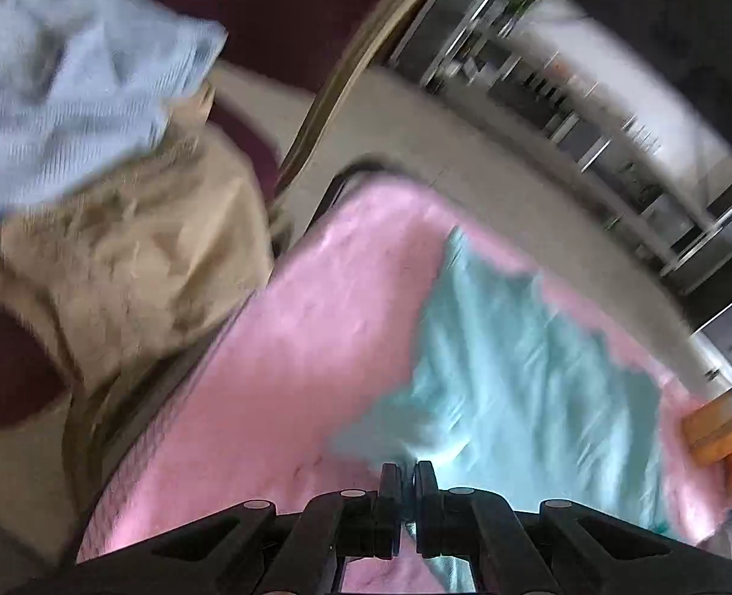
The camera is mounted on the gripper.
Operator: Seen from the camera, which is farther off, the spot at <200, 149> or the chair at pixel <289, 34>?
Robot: The chair at pixel <289, 34> sits farther back.
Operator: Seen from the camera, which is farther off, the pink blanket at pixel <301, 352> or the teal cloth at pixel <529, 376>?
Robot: The teal cloth sits farther back.
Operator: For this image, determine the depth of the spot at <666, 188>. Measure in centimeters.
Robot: Its depth is about 190.4 cm.
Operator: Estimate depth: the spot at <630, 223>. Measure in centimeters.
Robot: Looks like 198.3 cm.
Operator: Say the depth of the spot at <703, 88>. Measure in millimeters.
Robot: Depth: 1586 mm.
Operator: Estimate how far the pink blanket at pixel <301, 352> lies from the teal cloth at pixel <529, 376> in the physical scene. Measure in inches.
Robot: Roughly 8.8 in.
